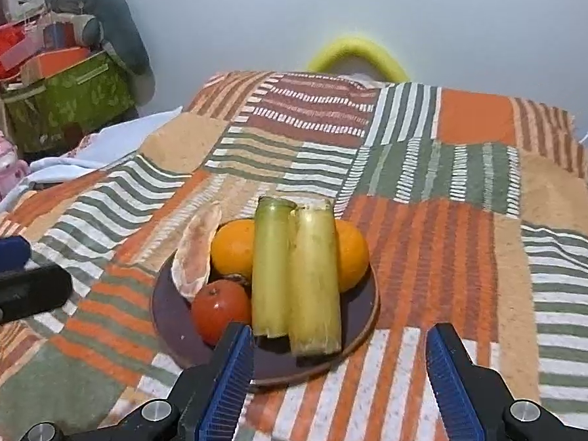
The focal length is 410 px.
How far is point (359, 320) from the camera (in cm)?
31.4
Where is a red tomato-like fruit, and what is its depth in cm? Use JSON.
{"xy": [223, 302], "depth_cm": 28.4}
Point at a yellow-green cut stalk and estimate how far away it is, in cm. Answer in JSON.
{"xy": [314, 239], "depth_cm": 28.6}
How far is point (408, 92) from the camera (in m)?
0.636
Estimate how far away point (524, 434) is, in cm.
6.9
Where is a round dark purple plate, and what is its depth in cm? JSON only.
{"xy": [277, 367], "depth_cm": 28.3}
